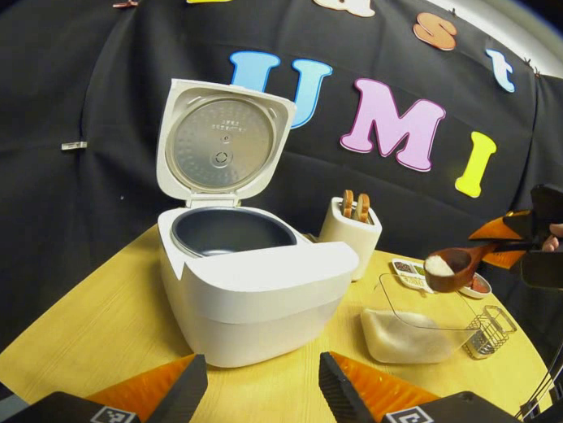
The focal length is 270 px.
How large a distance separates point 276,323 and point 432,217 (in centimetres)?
85.7

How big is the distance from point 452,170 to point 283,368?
0.938 metres

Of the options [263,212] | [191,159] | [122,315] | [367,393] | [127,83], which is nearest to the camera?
[367,393]

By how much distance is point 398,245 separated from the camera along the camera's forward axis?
91.0 cm

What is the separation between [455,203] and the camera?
86.1 cm

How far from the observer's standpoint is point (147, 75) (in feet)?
2.268

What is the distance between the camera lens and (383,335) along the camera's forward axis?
36.3 cm

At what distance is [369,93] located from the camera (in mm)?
752

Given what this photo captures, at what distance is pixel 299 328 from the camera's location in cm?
29.7

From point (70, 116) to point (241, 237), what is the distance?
2.463ft

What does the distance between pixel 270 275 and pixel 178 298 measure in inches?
5.01

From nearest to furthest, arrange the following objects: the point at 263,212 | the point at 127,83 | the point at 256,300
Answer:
1. the point at 256,300
2. the point at 263,212
3. the point at 127,83

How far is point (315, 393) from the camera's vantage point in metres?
0.277

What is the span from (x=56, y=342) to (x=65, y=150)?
0.712 metres

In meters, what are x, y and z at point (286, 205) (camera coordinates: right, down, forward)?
(0.017, -0.024, 0.864)

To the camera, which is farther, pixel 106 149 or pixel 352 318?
pixel 106 149

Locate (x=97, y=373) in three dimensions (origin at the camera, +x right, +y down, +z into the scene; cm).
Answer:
(-23.9, 23.5, 21.1)

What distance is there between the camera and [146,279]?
0.447m

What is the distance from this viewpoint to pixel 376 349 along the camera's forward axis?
35.6cm

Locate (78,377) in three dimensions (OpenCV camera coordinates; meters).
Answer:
(-0.261, 0.236, 0.187)

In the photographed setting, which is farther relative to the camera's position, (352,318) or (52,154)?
(52,154)

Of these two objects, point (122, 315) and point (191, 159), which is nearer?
point (122, 315)

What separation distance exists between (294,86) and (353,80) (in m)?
0.201
